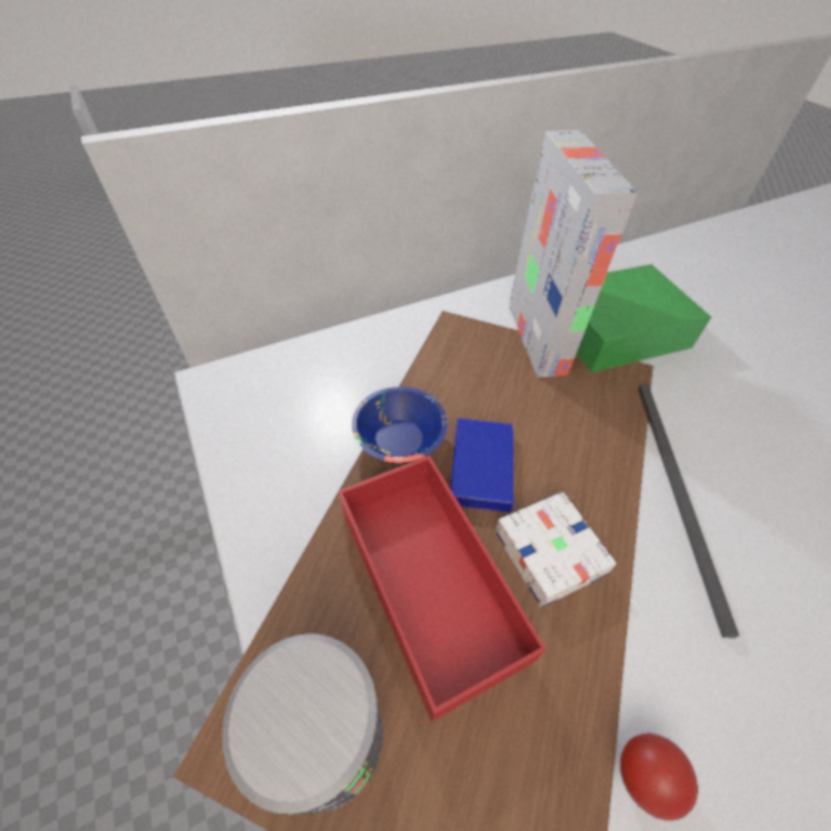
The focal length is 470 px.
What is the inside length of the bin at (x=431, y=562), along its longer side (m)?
0.168 meters
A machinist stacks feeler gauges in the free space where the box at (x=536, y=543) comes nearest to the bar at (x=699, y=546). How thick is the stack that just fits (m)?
0.078 meters
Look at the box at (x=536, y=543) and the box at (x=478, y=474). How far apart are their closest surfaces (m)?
0.010 meters
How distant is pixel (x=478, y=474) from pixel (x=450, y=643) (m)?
0.142 meters
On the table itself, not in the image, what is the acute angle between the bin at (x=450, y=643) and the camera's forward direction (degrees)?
27 degrees
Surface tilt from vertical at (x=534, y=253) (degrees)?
0 degrees
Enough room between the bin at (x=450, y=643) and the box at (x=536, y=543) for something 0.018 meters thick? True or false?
true
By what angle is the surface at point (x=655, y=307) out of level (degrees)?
0 degrees
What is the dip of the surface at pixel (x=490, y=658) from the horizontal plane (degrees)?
0 degrees
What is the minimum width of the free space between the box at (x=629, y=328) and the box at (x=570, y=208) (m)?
0.007 meters
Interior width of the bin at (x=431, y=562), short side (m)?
0.079 meters
